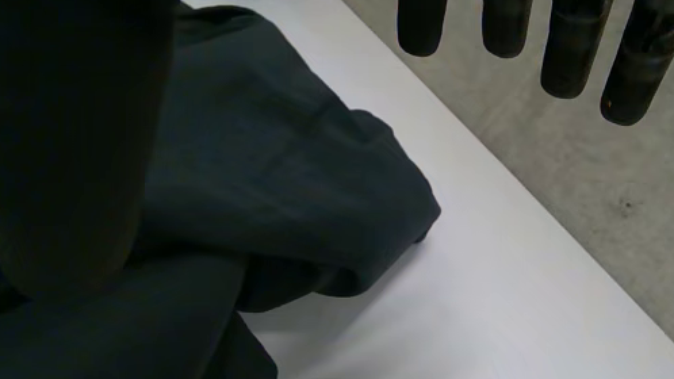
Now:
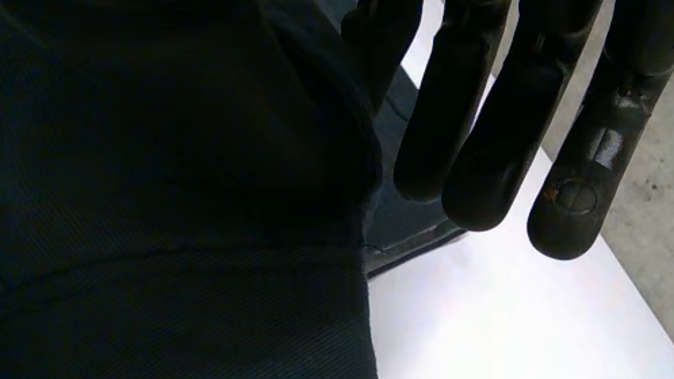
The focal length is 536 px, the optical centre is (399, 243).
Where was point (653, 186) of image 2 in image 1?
[626, 204]
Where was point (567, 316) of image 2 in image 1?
[551, 339]
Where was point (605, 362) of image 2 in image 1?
[593, 374]
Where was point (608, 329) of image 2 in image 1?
[597, 343]
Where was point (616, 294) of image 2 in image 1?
[607, 308]
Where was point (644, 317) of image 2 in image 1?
[640, 324]
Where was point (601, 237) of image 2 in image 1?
[591, 257]
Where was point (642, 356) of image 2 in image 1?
[636, 362]
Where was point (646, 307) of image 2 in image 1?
[642, 314]
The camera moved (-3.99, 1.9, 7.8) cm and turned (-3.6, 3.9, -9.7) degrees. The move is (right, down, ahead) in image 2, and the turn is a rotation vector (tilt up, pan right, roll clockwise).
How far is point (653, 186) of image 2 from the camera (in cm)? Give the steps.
Match in image 1: (626, 204)
Lens distortion: small
Without the rotation = (626, 204) rotated by (3.6, -3.9, 9.7) degrees = (591, 207)
Disparity in x = 591 - 653 = -62 px
Pixels from centre = 591 - 399 = 192 px
Depth = (focal length * move right - pixels from centre * move ahead) / disparity = (536 * (-3.99) - 192 * 7.8) / (-62) = (-2138.64 - 1497.6) / (-62) = -3636.24 / (-62) = 58.6 cm
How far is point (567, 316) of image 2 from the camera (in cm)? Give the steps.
Match in image 1: (551, 339)
Lens distortion: small
Without the rotation = (551, 339) rotated by (3.6, -3.9, 9.7) degrees = (496, 324)
Disparity in x = 496 - 567 = -71 px
Pixels from centre = 496 - 399 = 97 px
Depth = (focal length * move right - pixels from centre * move ahead) / disparity = (536 * (-3.99) - 97 * 7.8) / (-71) = (-2138.64 - 756.6) / (-71) = -2895.24 / (-71) = 40.8 cm
